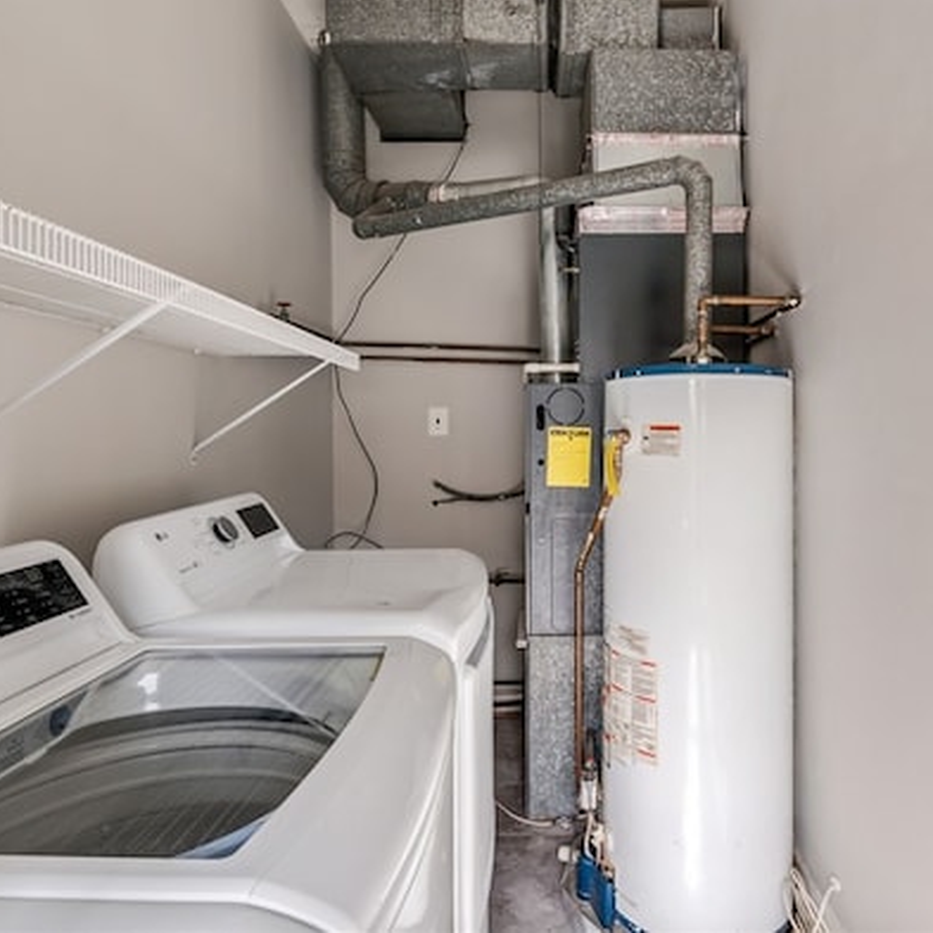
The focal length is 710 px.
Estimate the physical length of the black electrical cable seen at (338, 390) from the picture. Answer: roughly 157 cm
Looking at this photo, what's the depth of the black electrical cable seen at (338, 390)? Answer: roughly 259 cm
